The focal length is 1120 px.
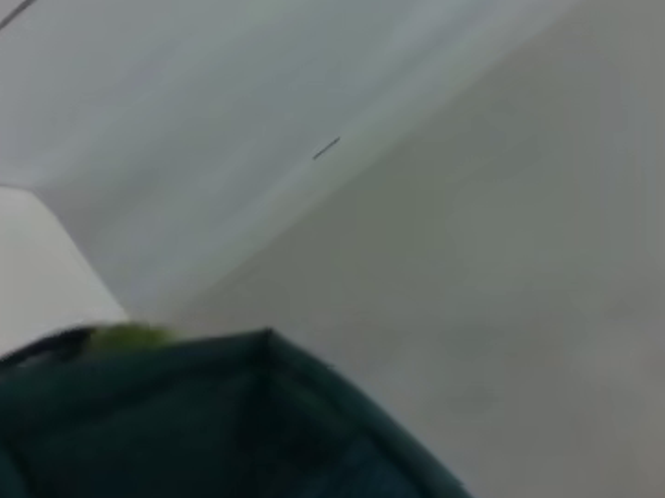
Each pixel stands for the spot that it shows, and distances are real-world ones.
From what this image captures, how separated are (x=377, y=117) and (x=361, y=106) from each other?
0.14 metres

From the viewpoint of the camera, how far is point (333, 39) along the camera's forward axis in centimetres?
96.0

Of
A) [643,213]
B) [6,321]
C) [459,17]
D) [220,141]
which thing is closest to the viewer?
[6,321]

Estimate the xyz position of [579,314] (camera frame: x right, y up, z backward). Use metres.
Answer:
(0.364, -0.097, -1.672)

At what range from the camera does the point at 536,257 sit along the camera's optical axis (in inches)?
65.93

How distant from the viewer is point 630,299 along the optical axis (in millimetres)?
1659

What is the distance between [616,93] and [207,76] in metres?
0.94

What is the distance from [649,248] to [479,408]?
346 mm

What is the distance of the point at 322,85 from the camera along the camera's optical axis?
1077 millimetres

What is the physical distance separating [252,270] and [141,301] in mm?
281

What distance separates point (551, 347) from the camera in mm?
1682

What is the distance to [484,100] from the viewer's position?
1667 millimetres

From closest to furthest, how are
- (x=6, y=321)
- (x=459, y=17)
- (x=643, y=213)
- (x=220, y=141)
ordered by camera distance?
(x=6, y=321) → (x=220, y=141) → (x=459, y=17) → (x=643, y=213)

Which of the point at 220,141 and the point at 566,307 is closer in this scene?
the point at 220,141

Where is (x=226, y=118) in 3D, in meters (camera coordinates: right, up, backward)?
(-0.093, 0.114, -0.975)

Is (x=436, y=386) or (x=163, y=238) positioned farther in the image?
(x=436, y=386)

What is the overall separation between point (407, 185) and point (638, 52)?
38.3 cm

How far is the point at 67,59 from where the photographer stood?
0.66 m

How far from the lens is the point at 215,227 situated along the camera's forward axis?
1369 millimetres

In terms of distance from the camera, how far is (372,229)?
170.8 centimetres

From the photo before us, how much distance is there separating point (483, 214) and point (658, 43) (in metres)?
0.35

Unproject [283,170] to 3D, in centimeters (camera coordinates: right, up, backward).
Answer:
(-5.8, 9.3, -132.3)

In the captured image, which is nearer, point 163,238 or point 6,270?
point 6,270
